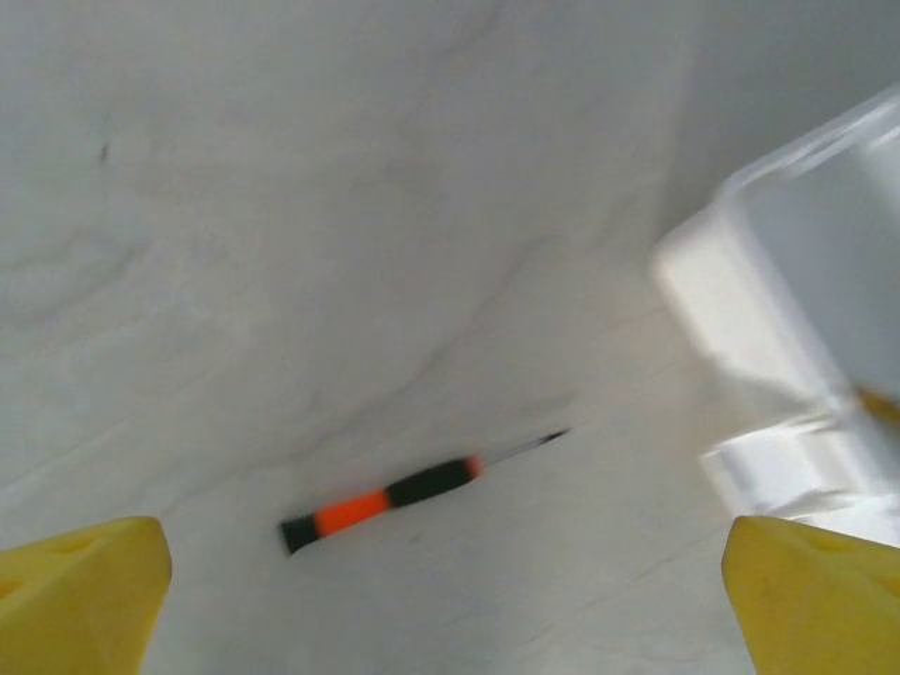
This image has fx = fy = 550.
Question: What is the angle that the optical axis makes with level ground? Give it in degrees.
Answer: 75

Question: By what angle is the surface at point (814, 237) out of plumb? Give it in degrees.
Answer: 90

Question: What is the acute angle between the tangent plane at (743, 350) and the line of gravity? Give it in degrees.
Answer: 7

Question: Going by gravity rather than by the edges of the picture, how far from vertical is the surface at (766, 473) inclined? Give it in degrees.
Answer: 48

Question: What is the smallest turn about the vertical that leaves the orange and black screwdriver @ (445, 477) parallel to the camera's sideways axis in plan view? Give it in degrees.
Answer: 20

